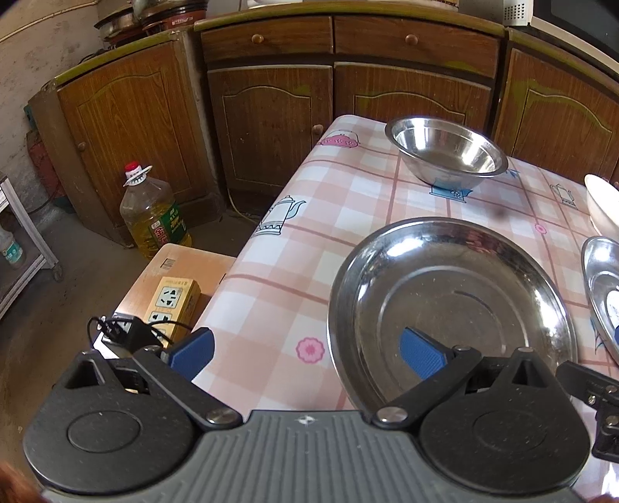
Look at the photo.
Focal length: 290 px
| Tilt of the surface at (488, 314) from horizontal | 4 deg |
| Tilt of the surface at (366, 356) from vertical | 51 deg |
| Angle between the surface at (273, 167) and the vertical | 2 deg |
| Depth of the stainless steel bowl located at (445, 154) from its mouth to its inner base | 0.039 metres |
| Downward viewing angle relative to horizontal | 46 deg |
